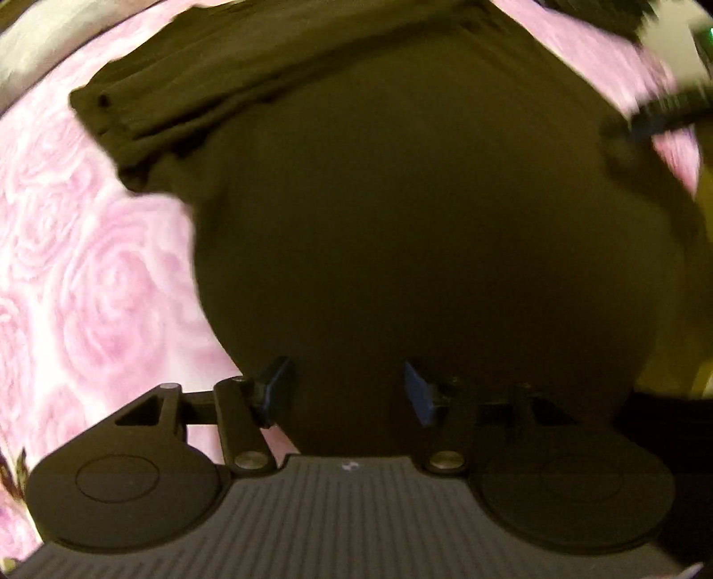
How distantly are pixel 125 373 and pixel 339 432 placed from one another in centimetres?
12.1

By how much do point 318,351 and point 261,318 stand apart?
0.110ft

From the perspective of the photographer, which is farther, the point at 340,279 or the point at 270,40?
the point at 270,40

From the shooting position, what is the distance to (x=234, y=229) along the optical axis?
0.582 feet

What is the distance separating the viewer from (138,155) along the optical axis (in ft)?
0.603

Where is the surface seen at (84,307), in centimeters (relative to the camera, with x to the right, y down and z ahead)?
(-16.9, 1.0, 15.4)

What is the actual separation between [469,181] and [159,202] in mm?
200

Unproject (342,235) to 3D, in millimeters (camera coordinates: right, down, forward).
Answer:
(-8, -30, 180)

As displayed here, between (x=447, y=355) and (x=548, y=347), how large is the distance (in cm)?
6.7

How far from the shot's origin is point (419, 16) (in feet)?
0.801

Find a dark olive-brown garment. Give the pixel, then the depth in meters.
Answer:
(401, 214), 0.187 meters

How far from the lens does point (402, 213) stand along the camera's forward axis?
18.7 cm

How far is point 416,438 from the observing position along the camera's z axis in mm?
151

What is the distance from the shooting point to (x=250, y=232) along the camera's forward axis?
17.7cm

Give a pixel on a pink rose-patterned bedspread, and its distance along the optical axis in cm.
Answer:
(89, 276), 16.1 cm

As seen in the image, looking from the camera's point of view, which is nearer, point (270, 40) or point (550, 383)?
point (550, 383)

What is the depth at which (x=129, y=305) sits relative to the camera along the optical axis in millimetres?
158

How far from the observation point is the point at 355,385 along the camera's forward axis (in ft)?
0.513
